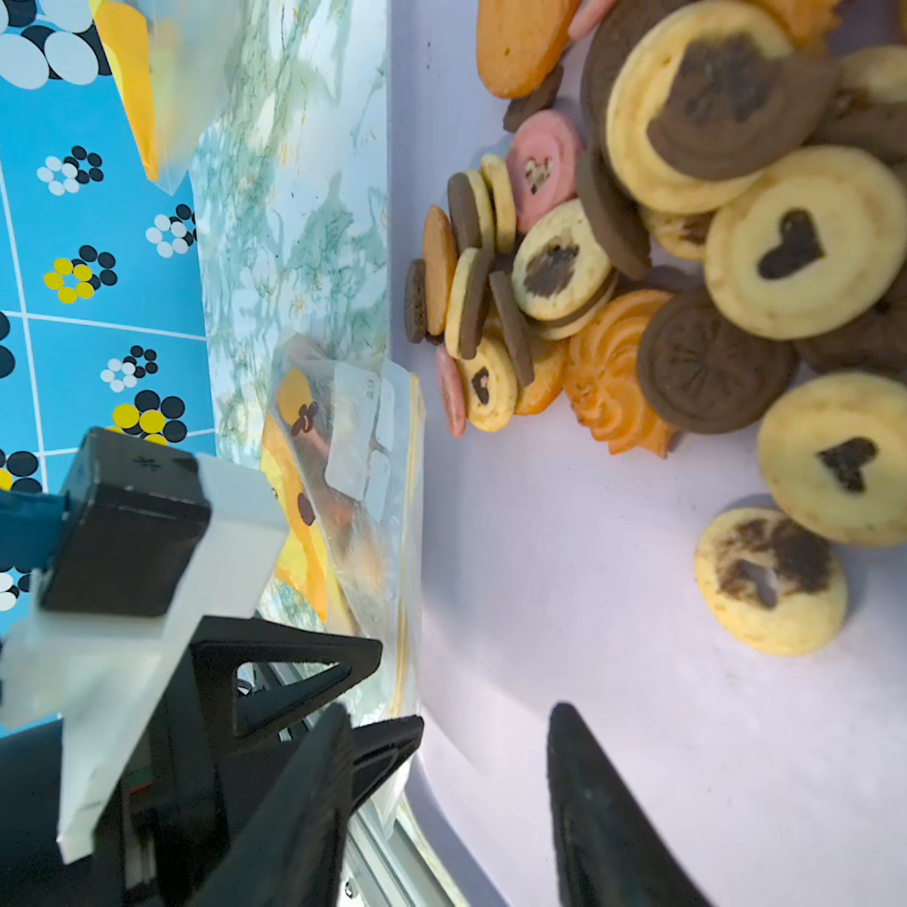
Question: Work out how far the ziploc bag at x=172, y=42 is from the camera's viewpoint. Round it. Write numbers in words.
Answer: thirty-four centimetres

Question: For the ziploc bag at x=172, y=42, what's the left/right correction for the gripper? Round it. Write numbers in words.
Answer: left eighteen centimetres

